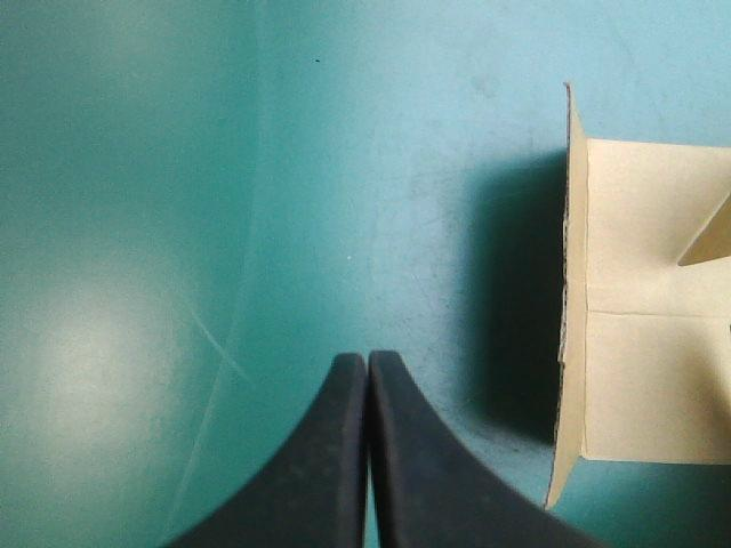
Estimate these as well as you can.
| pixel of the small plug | Not in frame. |
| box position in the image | (x=652, y=388) |
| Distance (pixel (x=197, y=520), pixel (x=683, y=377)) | 27.7cm. |
